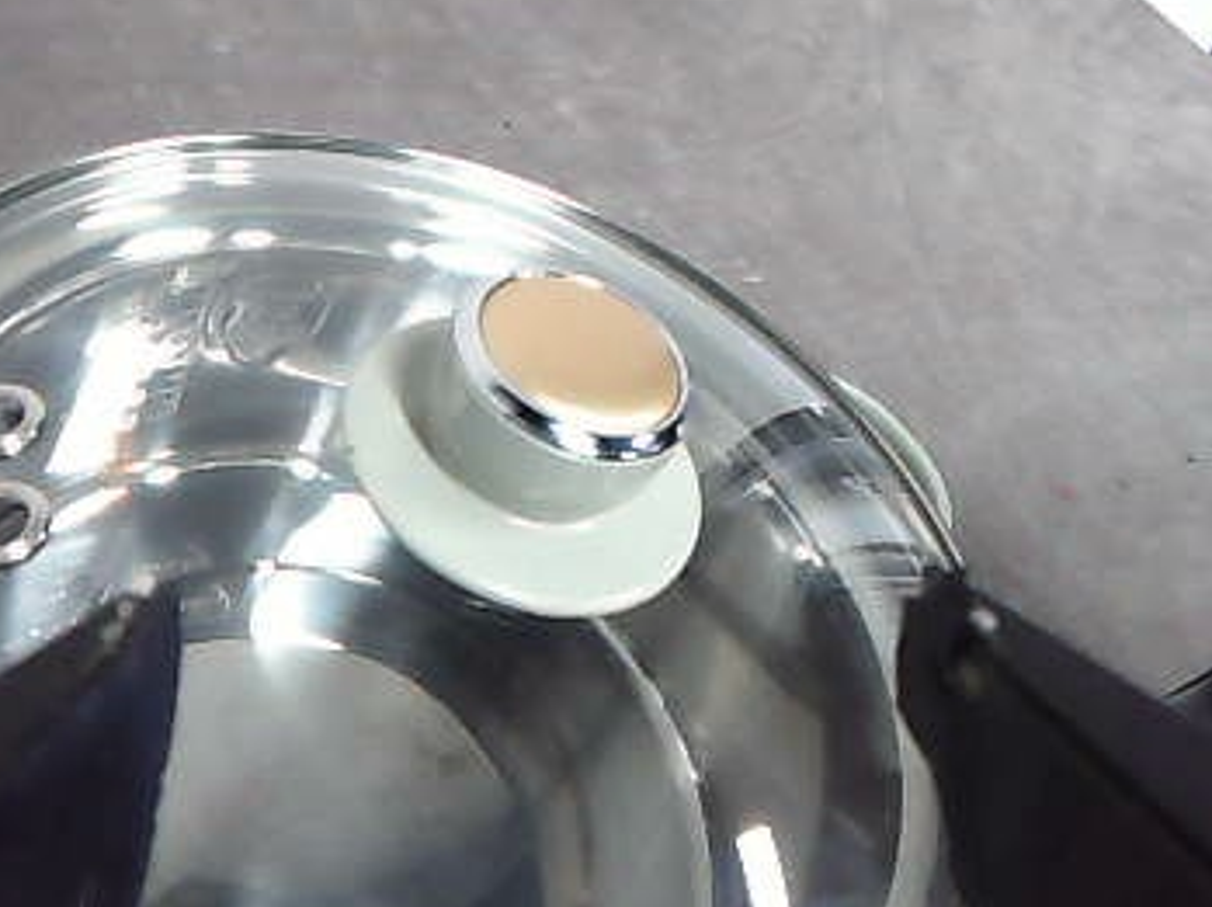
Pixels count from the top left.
Prompt: If the two objects switched spots, which would shift left in the camera's view, the lid or the knob? Format: JSON
Response: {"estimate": "the knob"}

Prompt: In the camera's image, would moving the lid straight to the left head it toward the knob? Format: JSON
Response: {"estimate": "no"}

Prompt: Tearing strips off a print of this image starting at its bottom, which of the lid or the knob is torn away first? Format: JSON
Response: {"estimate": "the lid"}

